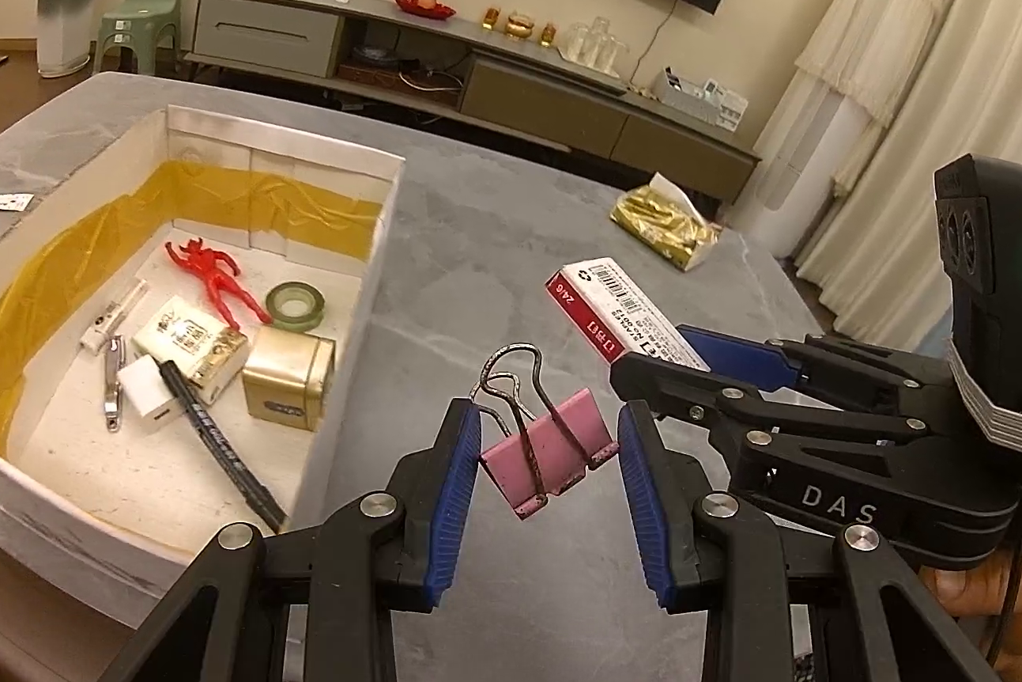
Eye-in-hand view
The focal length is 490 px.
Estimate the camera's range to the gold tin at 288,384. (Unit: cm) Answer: 25.0 cm.
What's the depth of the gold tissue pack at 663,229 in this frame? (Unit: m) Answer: 0.647 m.
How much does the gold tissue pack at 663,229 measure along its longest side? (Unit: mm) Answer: 139 mm.
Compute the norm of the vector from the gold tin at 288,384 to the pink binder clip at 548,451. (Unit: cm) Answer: 20.3 cm.
